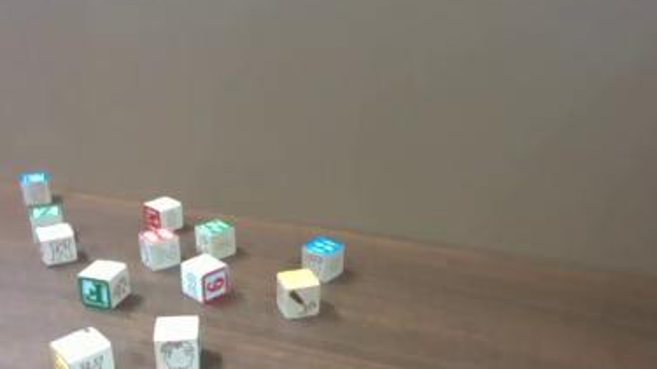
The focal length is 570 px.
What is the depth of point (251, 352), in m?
0.437
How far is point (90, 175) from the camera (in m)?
0.729
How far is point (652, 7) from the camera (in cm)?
49.3
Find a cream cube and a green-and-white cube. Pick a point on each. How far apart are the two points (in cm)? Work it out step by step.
Cream cube: at (83, 348), depth ~ 38.4 cm
Green-and-white cube: at (102, 278), depth ~ 47.6 cm
Difference in the image plane ~ 4.9 cm
Depth difference = 47.6 - 38.4 = 9.2 cm
Distance = sqrt(difference in the image plane**2 + depth difference**2) = sqrt(4.9**2 + 9.2**2) = 10.4 cm
